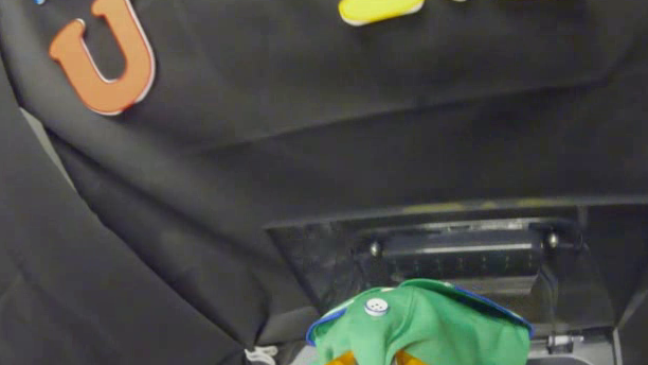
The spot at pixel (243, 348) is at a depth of 1050 millimetres.
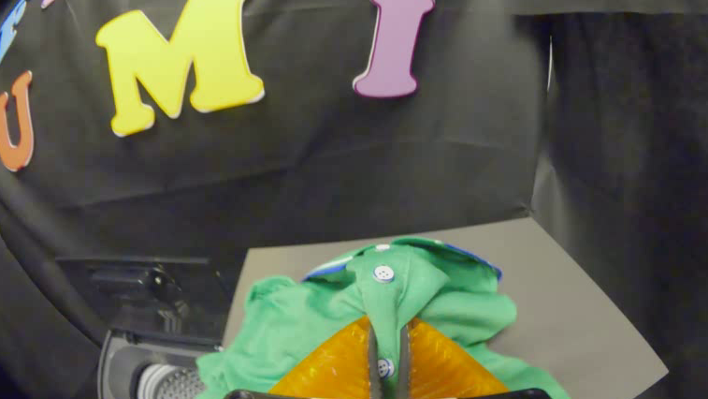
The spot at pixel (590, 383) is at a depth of 134 millimetres.
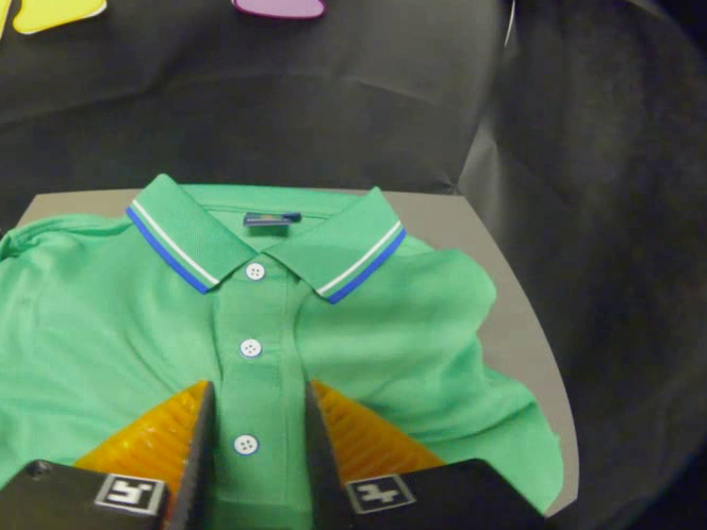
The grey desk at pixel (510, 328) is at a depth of 203 millimetres.
